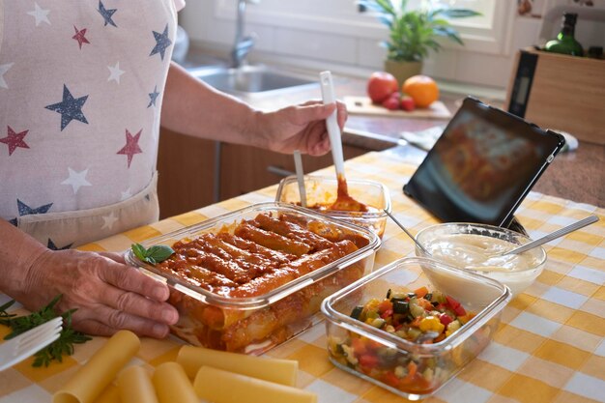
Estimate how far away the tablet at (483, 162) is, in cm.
131.9
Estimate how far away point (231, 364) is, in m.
0.773
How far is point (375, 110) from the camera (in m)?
2.256
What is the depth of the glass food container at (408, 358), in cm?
80.2
